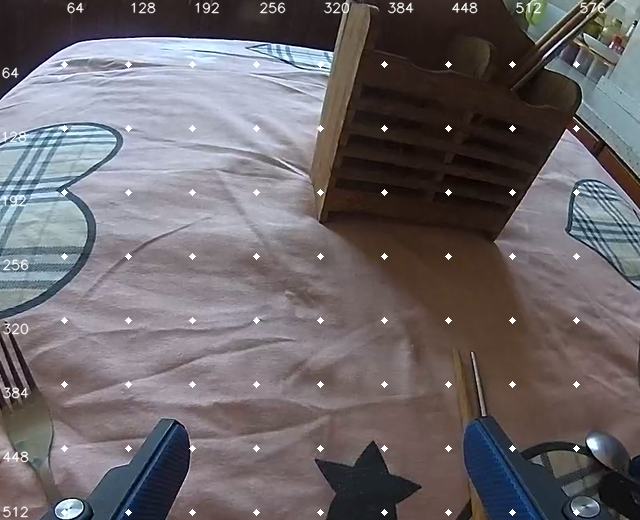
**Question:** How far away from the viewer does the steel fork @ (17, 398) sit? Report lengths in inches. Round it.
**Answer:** Roughly 6 inches

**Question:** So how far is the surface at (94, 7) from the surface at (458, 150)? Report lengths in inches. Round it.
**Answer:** Roughly 54 inches

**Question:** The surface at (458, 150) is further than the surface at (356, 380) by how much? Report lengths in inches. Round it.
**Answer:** Roughly 2 inches

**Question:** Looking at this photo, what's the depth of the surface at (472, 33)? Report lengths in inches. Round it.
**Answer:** Roughly 10 inches

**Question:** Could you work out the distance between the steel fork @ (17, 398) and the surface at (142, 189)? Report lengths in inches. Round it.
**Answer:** Roughly 6 inches

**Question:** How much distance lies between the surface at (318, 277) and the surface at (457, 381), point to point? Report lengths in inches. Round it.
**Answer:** Roughly 4 inches

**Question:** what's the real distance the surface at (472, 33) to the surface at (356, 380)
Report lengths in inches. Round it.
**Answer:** Roughly 9 inches

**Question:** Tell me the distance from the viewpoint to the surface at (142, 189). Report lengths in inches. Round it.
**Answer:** Roughly 10 inches

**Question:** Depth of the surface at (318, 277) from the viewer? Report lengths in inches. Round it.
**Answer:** Roughly 9 inches

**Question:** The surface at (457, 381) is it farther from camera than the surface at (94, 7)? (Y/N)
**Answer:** N

